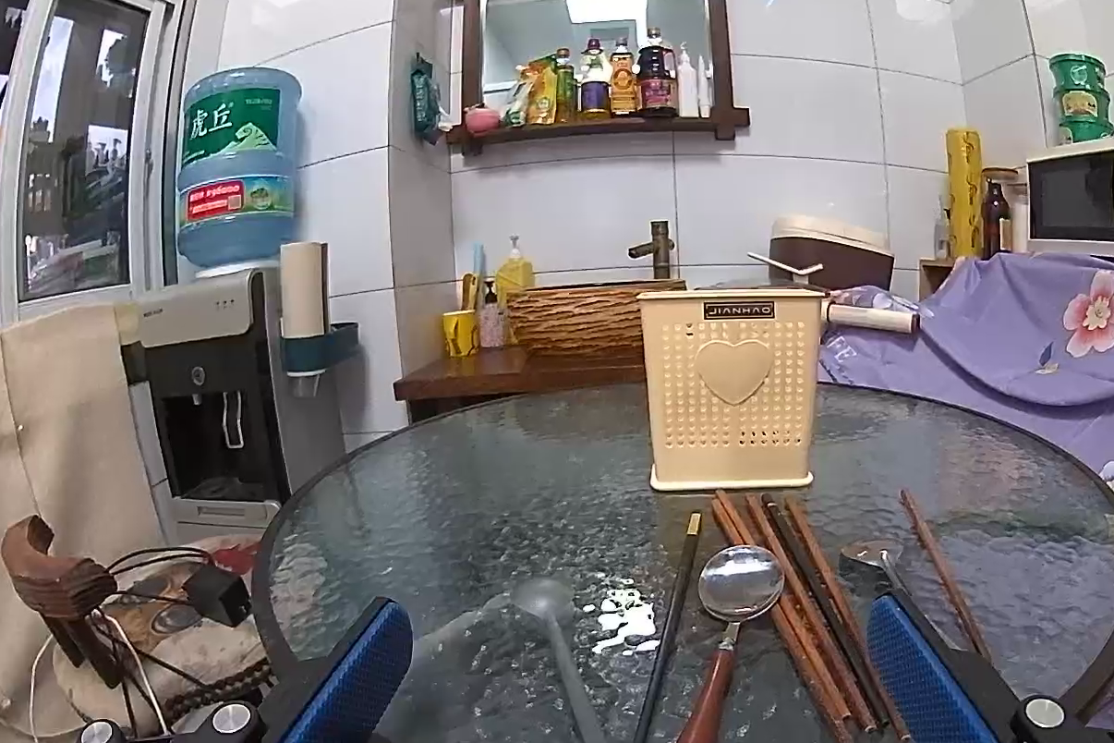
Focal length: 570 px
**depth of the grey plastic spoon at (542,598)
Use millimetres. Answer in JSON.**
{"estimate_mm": 314}

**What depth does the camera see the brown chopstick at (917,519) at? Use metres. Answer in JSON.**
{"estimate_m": 0.369}

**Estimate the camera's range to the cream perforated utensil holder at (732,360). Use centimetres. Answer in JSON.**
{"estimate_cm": 42.1}

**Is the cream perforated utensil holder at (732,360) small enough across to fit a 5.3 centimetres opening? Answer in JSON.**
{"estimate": false}

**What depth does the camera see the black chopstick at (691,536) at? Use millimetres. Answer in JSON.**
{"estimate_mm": 368}

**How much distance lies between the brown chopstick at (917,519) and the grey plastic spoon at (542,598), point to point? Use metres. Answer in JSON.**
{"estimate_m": 0.262}

